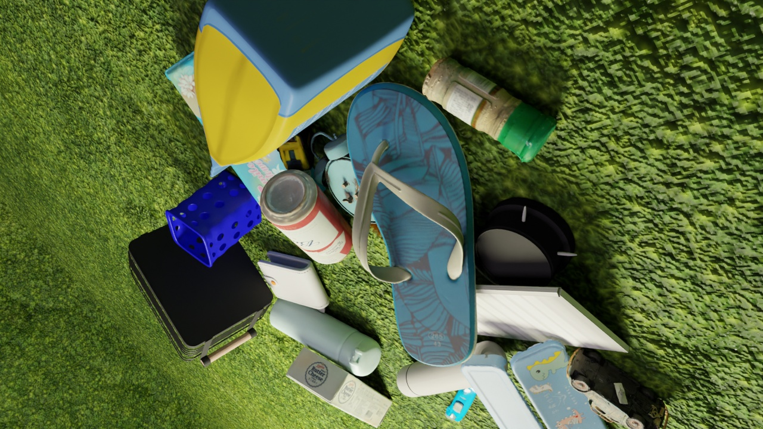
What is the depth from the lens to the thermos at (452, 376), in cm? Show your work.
Edges: (398, 388), (505, 354)
Real size parallel to the image plane ≈ 15.9 cm
Apparent size = sqrt((505 - 398)^2 + (388 - 354)^2) = 112 px
Focal length ≈ 550 px
Depth = focal length * real size / apparent size = 550 * 15.9 / 112 = 78.1 cm
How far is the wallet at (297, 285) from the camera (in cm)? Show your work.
Edges: (259, 268), (325, 289)
Real size parallel to the image plane ≈ 11.6 cm
Apparent size = sqrt((325 - 259)^2 + (289 - 268)^2) = 69 px
Depth = focal length * real size / apparent size = 550 * 11.6 / 69 = 92.5 cm
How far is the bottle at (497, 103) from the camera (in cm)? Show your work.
Edges: (430, 68), (544, 144)
Real size parallel to the image plane ≈ 11.4 cm
Apparent size = sqrt((544 - 430)^2 + (144 - 68)^2) = 137 px
Depth = focal length * real size / apparent size = 550 * 11.4 / 137 = 45.8 cm
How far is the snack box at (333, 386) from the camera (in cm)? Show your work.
Edges: (294, 360), (384, 417)
Real size parallel to the image plane ≈ 18.8 cm
Apparent size = sqrt((384 - 294)^2 + (417 - 360)^2) = 107 px
Depth = focal length * real size / apparent size = 550 * 18.8 / 107 = 96.6 cm
